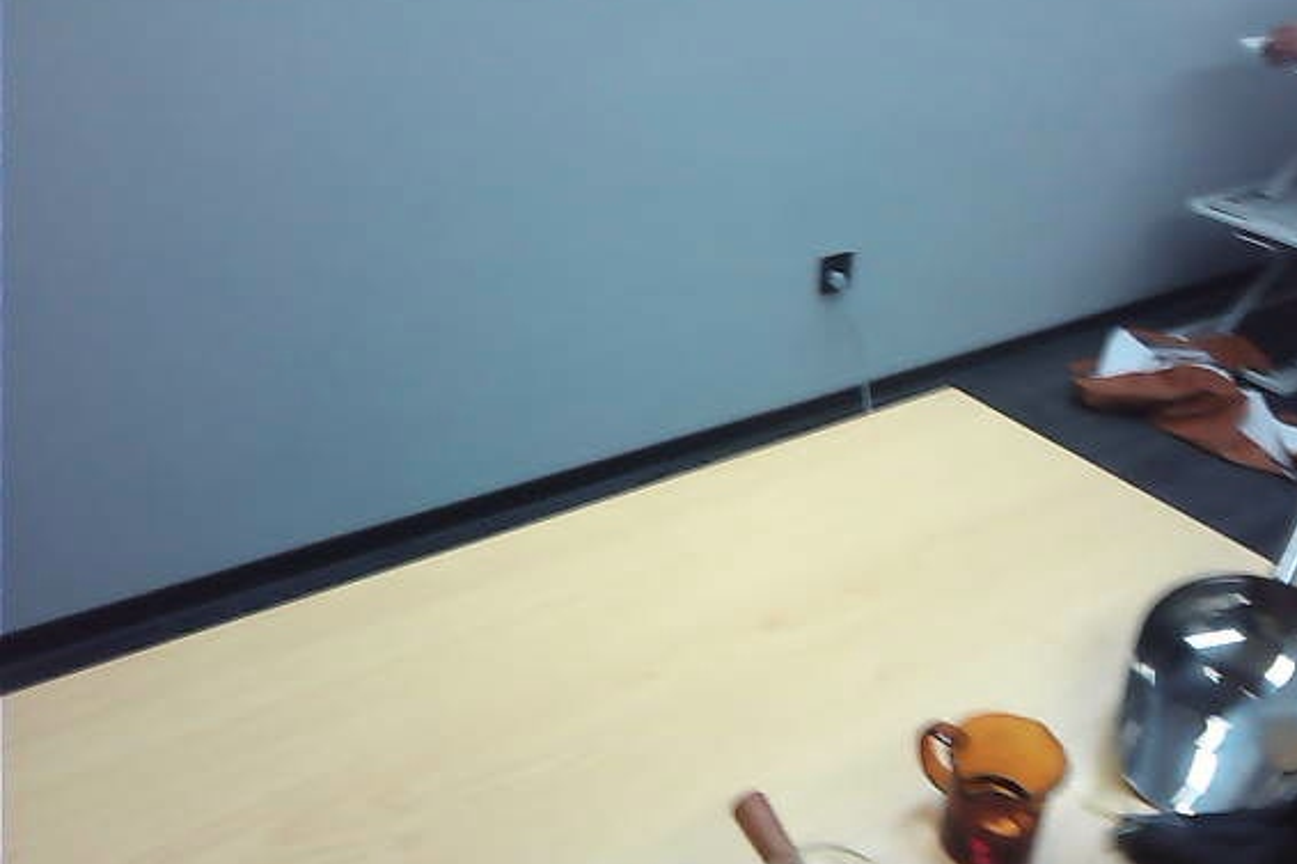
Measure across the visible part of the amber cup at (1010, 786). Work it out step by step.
True span ~ 5.9 cm
Endpoints: (948, 804), (1065, 771)
Span in pixels = sqrt((1065 - 948)**2 + (804 - 771)**2) = 122 px
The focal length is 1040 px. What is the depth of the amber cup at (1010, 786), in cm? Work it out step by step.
Distance = focal length * true span / span in pixels = 1040 * 5.9 / 122 = 50.3 cm
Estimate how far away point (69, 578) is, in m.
1.73
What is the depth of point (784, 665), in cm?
64.8
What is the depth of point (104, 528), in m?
1.71
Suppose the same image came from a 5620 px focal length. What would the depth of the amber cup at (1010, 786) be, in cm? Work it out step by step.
Distance = focal length * true span / span in pixels = 5620 * 5.9 / 122 = 271.8 cm
